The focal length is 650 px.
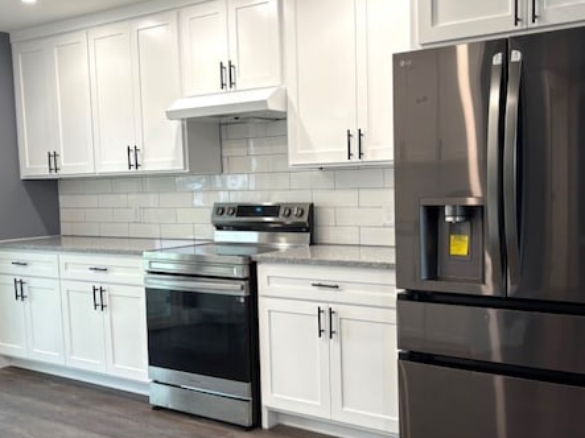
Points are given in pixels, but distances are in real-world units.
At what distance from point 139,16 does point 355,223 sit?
6.33 feet

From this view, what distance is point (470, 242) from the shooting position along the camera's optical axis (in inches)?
94.2

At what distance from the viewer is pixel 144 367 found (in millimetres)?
3939

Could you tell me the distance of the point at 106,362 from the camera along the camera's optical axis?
13.6 ft

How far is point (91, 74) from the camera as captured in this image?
177 inches

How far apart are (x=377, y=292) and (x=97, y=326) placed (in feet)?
6.73

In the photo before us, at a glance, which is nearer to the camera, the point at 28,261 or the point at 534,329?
the point at 534,329

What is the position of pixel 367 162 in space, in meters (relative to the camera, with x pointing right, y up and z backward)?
(0.39, 0.29, -3.32)

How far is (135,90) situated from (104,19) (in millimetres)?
542

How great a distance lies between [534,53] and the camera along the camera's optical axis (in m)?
2.19

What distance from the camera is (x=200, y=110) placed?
377 centimetres

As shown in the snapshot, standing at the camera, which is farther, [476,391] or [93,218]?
[93,218]

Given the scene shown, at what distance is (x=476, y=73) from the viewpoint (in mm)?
2301

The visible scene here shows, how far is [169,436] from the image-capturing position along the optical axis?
3.40 m

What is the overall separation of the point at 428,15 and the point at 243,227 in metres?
1.92

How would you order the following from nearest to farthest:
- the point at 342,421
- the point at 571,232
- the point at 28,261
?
1. the point at 571,232
2. the point at 342,421
3. the point at 28,261

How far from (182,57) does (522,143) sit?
7.95 feet

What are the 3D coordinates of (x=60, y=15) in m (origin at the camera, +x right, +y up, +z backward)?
(-1.55, 1.36, -4.48)

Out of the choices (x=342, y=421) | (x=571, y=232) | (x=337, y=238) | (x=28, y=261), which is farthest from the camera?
(x=28, y=261)

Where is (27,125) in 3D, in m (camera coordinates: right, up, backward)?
(-1.97, 0.69, -4.96)

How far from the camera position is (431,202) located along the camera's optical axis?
2.43 m

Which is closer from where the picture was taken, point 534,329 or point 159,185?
point 534,329

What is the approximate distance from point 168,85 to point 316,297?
178cm
